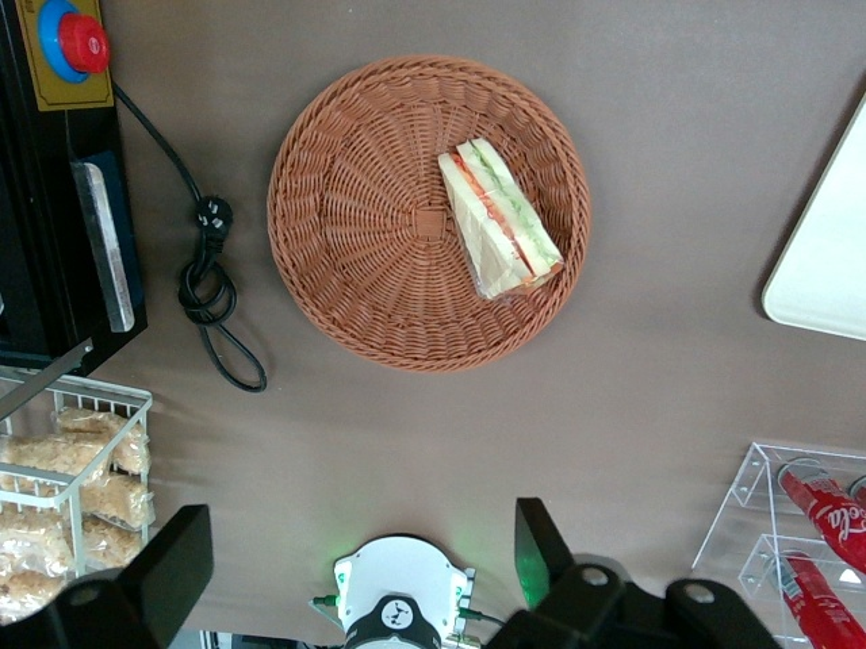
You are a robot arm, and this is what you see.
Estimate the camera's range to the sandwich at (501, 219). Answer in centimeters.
~43.6 centimeters
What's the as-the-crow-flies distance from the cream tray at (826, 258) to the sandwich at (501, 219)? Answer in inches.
~14.0 inches
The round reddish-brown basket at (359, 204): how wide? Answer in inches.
~11.5 inches
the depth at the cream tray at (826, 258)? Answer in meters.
~0.531 meters
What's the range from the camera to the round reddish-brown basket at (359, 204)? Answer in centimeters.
~51.6 centimeters
